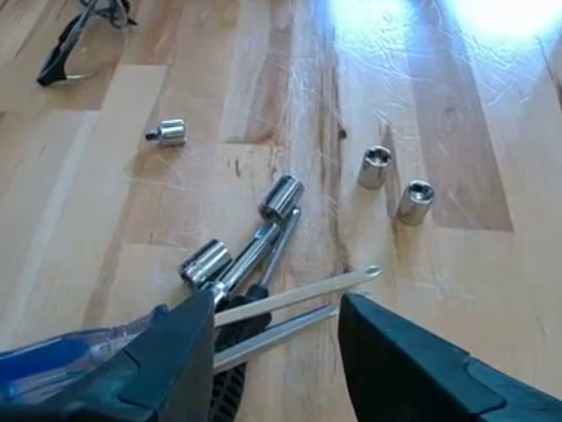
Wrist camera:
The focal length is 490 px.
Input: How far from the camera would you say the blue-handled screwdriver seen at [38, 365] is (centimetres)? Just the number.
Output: 19
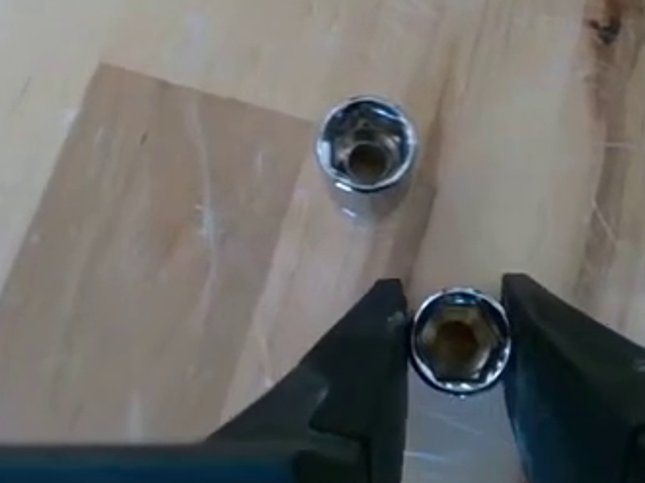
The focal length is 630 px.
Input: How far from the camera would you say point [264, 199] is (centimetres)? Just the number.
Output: 12
